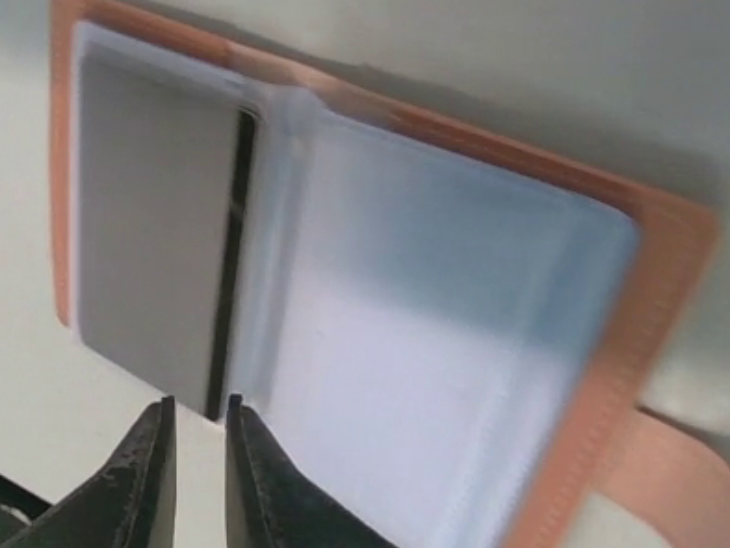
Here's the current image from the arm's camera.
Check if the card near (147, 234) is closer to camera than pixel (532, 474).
No.

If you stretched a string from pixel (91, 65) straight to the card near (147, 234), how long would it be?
0.045 metres.

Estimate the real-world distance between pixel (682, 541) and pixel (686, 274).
0.054 metres.

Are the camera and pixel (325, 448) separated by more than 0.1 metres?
Yes.

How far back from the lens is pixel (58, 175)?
0.222 metres.

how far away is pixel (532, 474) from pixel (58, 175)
0.150 metres.

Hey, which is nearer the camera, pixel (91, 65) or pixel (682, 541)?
Pixel (682, 541).

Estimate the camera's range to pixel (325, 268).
0.179 metres.

